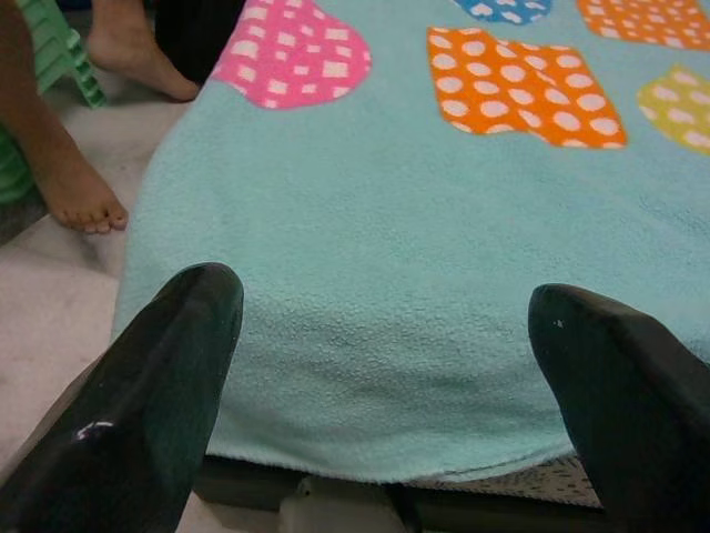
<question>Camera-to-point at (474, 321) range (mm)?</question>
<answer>approximately 198 mm</answer>
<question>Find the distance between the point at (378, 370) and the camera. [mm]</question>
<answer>approximately 191 mm</answer>
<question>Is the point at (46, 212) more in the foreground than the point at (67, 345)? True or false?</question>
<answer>false</answer>
